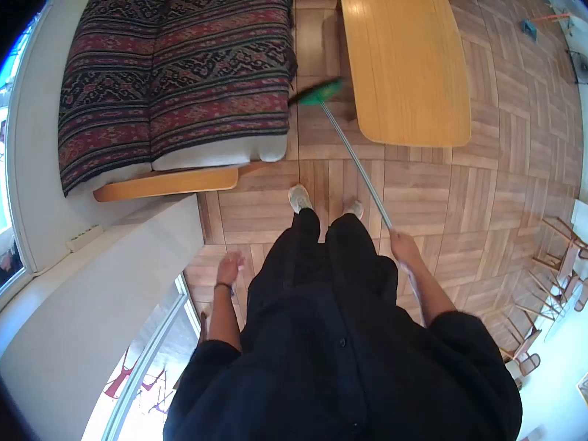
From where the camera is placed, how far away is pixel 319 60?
104.8 centimetres

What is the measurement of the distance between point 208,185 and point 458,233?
1.67m

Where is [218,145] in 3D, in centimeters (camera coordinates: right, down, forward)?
(-30.7, -29.7, 84.2)

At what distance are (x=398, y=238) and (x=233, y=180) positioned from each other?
1.631 ft

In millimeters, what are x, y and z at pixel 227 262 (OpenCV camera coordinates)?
(-183, 114, 600)

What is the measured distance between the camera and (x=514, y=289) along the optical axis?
5.241 ft

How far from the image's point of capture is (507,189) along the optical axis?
1.23m

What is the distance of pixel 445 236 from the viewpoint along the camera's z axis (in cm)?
139.4

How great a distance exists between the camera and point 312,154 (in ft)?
4.10

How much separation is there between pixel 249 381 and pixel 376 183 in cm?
124.2

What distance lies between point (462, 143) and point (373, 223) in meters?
0.69

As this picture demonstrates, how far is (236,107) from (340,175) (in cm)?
72.2

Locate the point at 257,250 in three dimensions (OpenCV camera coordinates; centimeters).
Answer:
(-23.2, 19.3, 143.8)

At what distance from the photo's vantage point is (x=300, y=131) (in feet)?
3.96

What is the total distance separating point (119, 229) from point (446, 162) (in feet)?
6.04

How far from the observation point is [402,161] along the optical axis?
1.22 metres

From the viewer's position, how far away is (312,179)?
1.28 meters

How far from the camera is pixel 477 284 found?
1.56m
